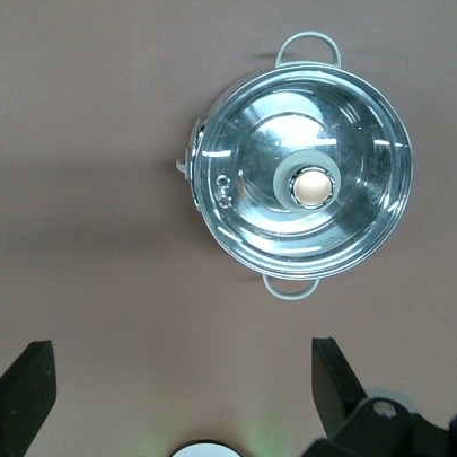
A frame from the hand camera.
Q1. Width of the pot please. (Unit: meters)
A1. 0.242 m

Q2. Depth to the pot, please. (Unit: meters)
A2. 0.435 m

